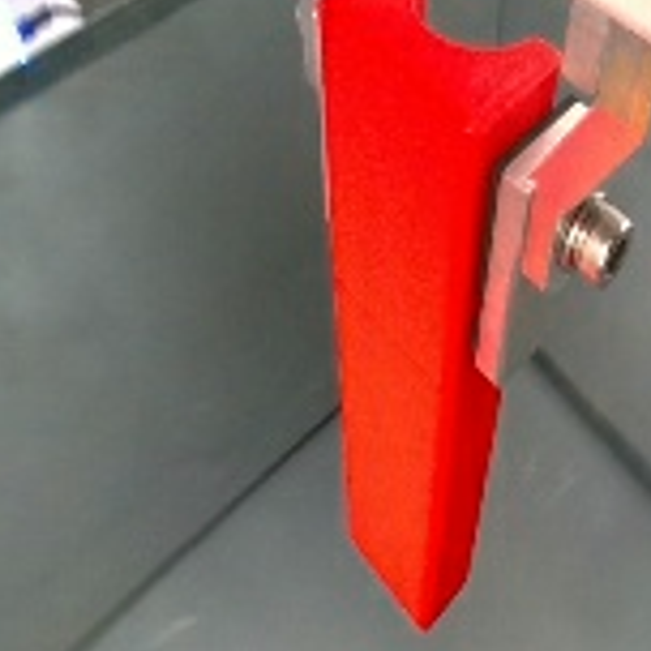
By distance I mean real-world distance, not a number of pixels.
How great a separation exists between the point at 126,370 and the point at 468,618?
0.231m

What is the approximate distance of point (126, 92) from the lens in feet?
1.287

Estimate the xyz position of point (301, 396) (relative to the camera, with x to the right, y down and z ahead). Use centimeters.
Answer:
(-1.5, 3.6, 44.7)

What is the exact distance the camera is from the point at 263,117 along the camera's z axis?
1.394ft

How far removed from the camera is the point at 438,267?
134 mm

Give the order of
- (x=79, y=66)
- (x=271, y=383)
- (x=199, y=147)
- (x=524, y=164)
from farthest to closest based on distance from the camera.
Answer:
(x=271, y=383)
(x=199, y=147)
(x=79, y=66)
(x=524, y=164)

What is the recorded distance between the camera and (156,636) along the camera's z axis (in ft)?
1.322

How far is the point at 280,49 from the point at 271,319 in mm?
124

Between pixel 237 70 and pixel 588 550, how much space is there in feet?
1.020

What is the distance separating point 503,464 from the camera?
1.435 ft

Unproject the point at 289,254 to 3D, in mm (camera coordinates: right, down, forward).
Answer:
(-22, -33, 437)

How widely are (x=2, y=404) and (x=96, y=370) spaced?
49 millimetres

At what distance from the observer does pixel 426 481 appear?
0.570 feet

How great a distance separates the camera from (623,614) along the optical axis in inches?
15.20

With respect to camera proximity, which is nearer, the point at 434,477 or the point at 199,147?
the point at 434,477

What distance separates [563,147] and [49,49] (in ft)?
1.143

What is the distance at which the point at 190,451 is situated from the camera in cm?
41.8

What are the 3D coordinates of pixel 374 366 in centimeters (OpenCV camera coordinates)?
(1.3, 0.8, 16.8)

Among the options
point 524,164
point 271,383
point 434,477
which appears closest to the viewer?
point 524,164

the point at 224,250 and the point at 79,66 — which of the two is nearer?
the point at 79,66

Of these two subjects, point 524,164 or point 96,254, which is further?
point 96,254

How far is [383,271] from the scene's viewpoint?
15.1cm

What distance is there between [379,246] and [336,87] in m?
0.027
